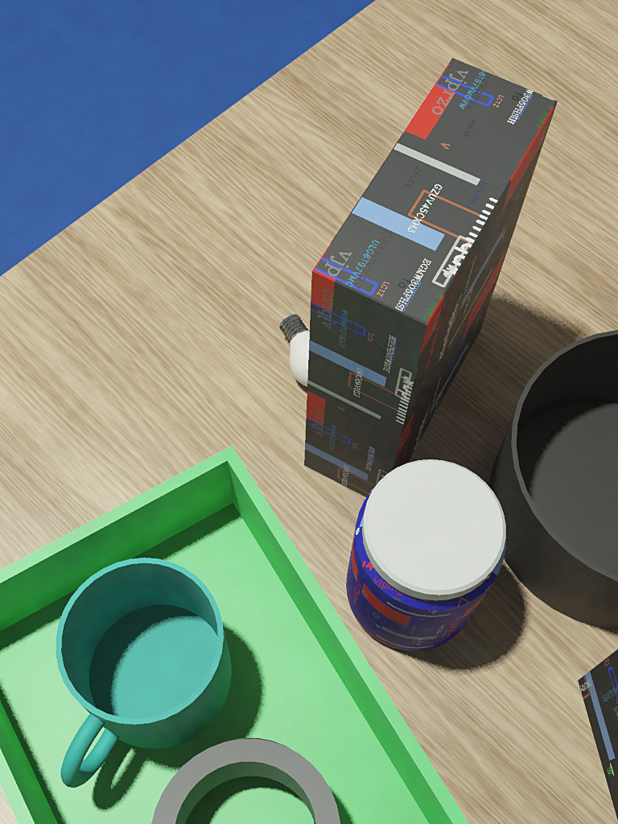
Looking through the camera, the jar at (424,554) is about 546 mm away.
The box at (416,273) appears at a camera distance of 487 mm.
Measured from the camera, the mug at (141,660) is 635 mm away.
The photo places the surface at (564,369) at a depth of 663 mm.
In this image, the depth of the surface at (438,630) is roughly 598 mm.
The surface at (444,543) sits 549 mm from the camera.
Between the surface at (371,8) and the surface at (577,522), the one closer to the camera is the surface at (577,522).
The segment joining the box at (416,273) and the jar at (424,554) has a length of 154 mm.
